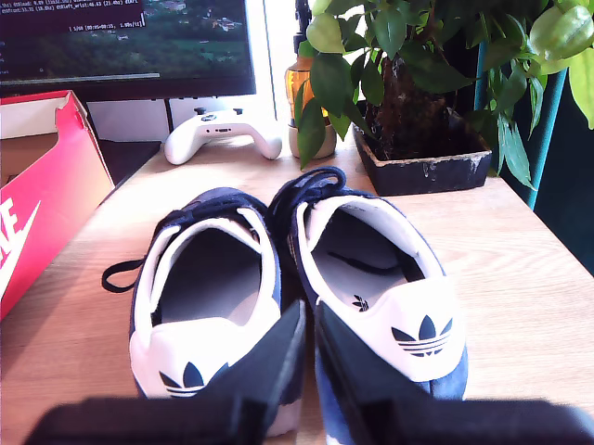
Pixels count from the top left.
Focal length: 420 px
Could you work out the distance between the blue shoes @ column 321, row 283 and the white game controller @ column 221, row 134? (Unit: cm)
39.7
Where along the depth axis is the blue shoes @ column 321, row 283, counting from the camera? (Unit: cm)
23.2
How far does the white game controller @ column 221, row 134 lie from the point of view of this shot? (Unit: cm)
57.7
Give me the direct distance from the potted plant @ column 418, row 83 to the spot at column 119, row 106. (Unit: cm)
42.2
Could you estimate how far the spot at column 264, row 227 is from the camera? (Unit: cm)
25.8
Please report the distance between the lens and the potted plant @ column 418, row 83. (Unit: cm)
41.8
